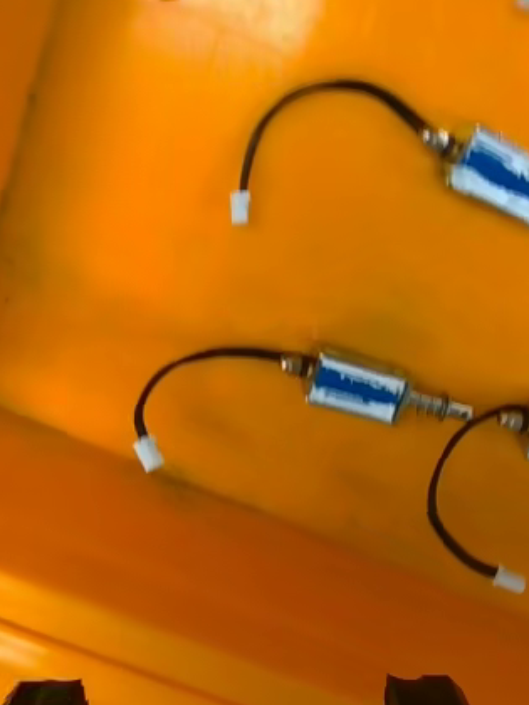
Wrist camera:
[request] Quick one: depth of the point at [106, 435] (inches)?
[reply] 8.6 inches
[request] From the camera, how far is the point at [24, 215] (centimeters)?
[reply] 19.6 centimeters
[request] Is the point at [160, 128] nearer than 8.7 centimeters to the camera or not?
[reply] nope
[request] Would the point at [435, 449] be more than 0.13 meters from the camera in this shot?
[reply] yep
